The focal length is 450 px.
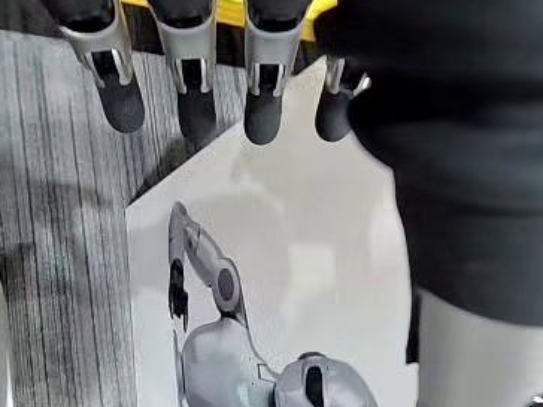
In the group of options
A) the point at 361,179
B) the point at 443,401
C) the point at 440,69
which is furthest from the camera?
the point at 361,179

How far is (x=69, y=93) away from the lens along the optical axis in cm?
59.7

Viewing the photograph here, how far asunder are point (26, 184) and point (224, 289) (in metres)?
0.330

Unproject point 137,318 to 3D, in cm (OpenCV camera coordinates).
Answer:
(-16.8, 14.6, 54.6)

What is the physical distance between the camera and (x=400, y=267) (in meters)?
0.218

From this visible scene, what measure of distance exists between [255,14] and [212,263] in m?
0.269

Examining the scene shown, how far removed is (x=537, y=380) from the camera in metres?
0.066

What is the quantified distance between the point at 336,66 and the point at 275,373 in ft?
0.743

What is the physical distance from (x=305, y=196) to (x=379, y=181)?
0.060m

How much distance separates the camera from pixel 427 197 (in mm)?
63

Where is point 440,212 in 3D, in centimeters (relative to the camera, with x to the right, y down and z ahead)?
(2.3, 0.1, 6.3)

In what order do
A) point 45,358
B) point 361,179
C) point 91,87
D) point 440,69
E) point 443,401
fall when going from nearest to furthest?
point 440,69 → point 443,401 → point 361,179 → point 45,358 → point 91,87

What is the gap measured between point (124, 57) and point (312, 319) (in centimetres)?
18.8

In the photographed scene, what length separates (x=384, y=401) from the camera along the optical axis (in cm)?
22.1

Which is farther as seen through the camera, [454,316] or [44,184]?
[44,184]

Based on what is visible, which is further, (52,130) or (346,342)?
(52,130)

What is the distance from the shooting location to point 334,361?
25.2cm

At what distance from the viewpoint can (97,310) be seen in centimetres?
54.3

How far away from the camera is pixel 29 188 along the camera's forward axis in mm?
537

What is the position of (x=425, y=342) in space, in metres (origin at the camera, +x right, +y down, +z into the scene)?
(0.028, 0.025, 0.079)

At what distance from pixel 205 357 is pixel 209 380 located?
0.021 m

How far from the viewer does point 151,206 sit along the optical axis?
51.1cm
